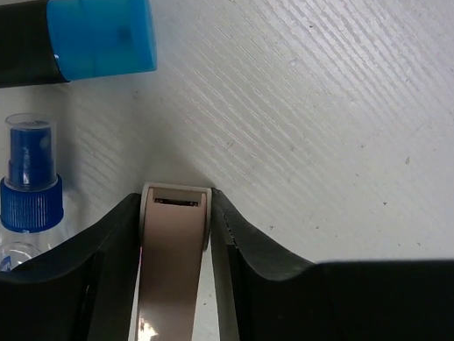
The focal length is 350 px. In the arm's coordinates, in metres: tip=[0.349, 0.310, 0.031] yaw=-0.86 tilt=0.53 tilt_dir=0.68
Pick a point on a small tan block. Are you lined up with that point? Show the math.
Small tan block: at (172, 279)
Where the gripper would land: (176, 199)
Gap right in the image ≈ -0.002 m
Gap up in the image ≈ -0.017 m
Image right, in the arm's axes = (cos(yaw), sin(yaw)) = (cos(-0.86), sin(-0.86)) = (0.652, -0.758)
Image up, in the arm's axes = (-sin(yaw), cos(yaw)) = (0.758, 0.652)
Move = gap right × image right + gap up × image up = -0.002 × (0.652, -0.758) + (-0.017) × (0.758, 0.652) = (-0.014, -0.010) m
Goal = tip + move = (0.349, 0.310) + (-0.014, -0.010) = (0.335, 0.300) m
Distance to move = √((-0.014)² + (-0.010)²) = 0.017 m
Lined up (within 0.02 m)? 0.017 < 0.02, so yes
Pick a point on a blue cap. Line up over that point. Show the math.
Blue cap: at (101, 36)
Where the gripper would land: (176, 199)
Gap right in the image ≈ -0.022 m
Gap up in the image ≈ 0.066 m
Image right, in the arm's axes = (cos(yaw), sin(yaw)) = (cos(-0.86), sin(-0.86)) = (0.652, -0.758)
Image up, in the arm's axes = (-sin(yaw), cos(yaw)) = (0.758, 0.652)
Move = gap right × image right + gap up × image up = -0.022 × (0.652, -0.758) + 0.066 × (0.758, 0.652) = (0.036, 0.060) m
Goal = tip + move = (0.349, 0.310) + (0.036, 0.060) = (0.385, 0.370) m
Distance to move = √(0.036² + 0.060²) = 0.070 m
Lined up before the move (within 0.02 m)? 0.070 ≥ 0.02, so no
